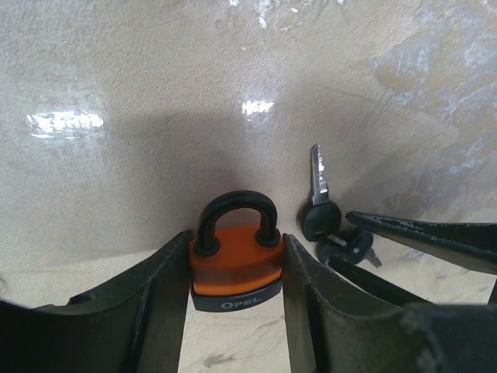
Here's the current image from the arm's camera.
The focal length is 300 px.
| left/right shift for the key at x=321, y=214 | right by 44 mm |
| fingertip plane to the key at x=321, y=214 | 16 mm |
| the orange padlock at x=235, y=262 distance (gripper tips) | 27 mm |
